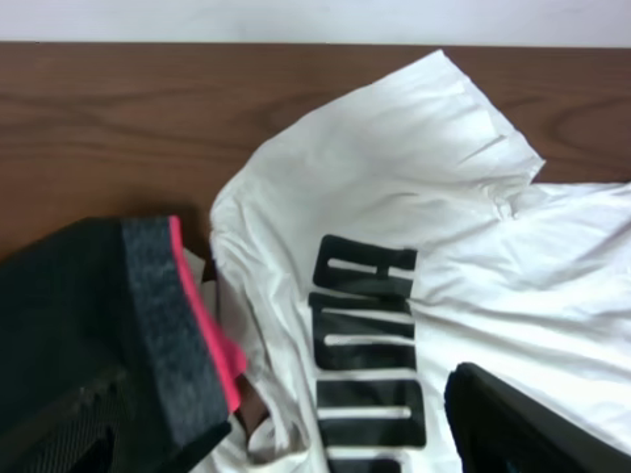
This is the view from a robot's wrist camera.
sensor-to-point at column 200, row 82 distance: 454 millimeters
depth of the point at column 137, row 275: 292 millimeters
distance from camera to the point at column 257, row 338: 356 millimeters
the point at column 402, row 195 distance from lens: 404 millimeters
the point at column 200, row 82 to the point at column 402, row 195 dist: 247 millimeters
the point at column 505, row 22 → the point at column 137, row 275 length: 427 millimeters
